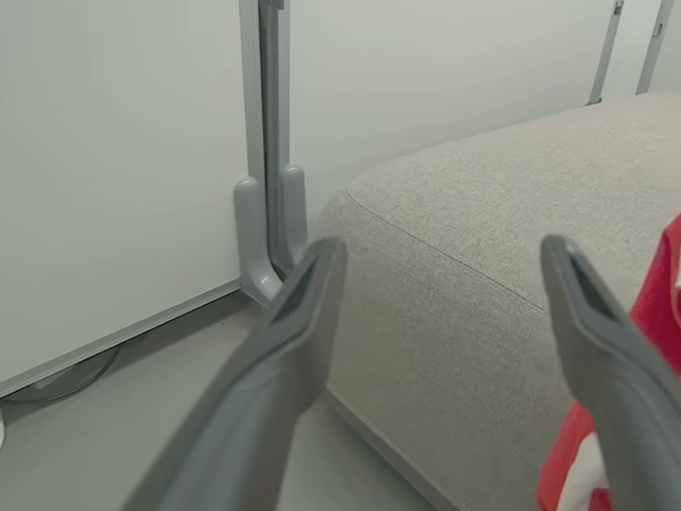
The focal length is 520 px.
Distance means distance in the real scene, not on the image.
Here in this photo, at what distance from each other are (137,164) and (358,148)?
0.35 metres

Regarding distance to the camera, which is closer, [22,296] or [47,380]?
[22,296]

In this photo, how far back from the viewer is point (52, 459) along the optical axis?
68.5 centimetres

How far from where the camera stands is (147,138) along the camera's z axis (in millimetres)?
658

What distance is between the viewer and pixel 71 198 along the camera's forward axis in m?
0.64

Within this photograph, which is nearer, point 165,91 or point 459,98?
point 165,91

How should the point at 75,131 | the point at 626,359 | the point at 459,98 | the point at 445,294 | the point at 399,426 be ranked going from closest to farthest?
the point at 626,359 → the point at 445,294 → the point at 399,426 → the point at 75,131 → the point at 459,98

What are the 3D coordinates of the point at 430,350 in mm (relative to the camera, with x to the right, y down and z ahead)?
(76, 80, 435)

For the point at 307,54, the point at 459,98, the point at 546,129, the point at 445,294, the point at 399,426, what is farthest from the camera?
the point at 459,98

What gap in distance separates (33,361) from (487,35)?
35.08 inches

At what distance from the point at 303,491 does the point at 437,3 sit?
2.504 ft

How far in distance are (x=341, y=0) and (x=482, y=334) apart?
55.8cm

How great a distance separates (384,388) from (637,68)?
1287mm

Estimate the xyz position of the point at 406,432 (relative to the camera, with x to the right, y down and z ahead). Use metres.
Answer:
(0.064, 0.168, 0.501)

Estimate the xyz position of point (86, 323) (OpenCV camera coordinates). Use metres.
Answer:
(-0.302, 0.081, 0.716)

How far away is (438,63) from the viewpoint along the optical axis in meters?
0.92

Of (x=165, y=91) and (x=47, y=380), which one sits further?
(x=47, y=380)

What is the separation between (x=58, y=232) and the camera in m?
0.64

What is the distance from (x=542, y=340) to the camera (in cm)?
35.7

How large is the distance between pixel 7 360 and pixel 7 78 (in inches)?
12.45

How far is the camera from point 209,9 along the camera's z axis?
0.63m

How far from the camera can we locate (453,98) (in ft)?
3.25

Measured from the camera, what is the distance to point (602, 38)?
1267 mm
